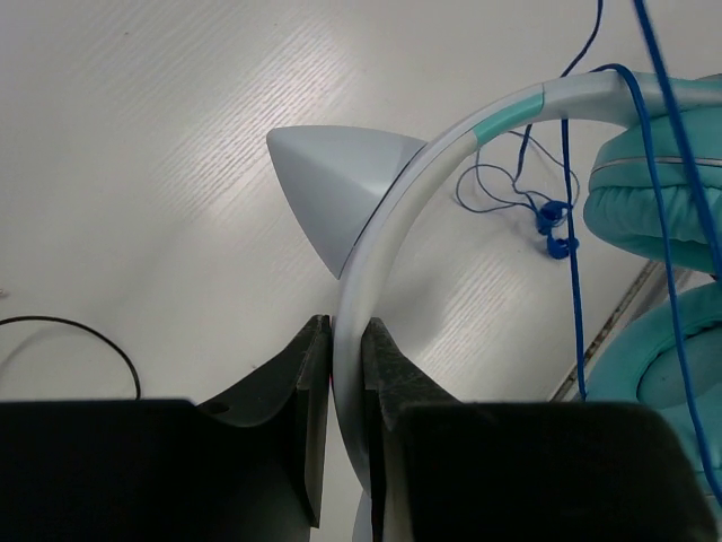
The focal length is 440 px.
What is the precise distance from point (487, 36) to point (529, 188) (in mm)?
122

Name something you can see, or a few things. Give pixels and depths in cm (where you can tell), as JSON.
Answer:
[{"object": "thin blue cable", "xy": [575, 283]}, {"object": "white headband", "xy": [389, 226], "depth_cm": 12.3}]

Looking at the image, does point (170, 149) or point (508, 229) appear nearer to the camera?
point (170, 149)

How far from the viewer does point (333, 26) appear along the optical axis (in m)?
0.316

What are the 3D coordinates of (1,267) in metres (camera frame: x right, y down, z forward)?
(-0.225, -0.006, 0.271)

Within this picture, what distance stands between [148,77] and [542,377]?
35.7 cm

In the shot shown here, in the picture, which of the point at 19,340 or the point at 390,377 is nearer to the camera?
the point at 390,377

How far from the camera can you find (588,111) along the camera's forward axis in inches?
5.01

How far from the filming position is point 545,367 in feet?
1.132

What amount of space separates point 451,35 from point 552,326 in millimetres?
238

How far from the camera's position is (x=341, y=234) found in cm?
13.1

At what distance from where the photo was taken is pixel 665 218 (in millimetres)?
124

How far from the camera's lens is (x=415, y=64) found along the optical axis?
32.8 cm

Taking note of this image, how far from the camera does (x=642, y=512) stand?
2.9 centimetres

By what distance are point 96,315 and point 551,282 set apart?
0.327m

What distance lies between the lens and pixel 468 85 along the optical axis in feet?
1.104

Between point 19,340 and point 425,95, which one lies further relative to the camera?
point 425,95

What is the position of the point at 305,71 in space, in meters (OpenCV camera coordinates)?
(-0.042, -0.146, 0.312)
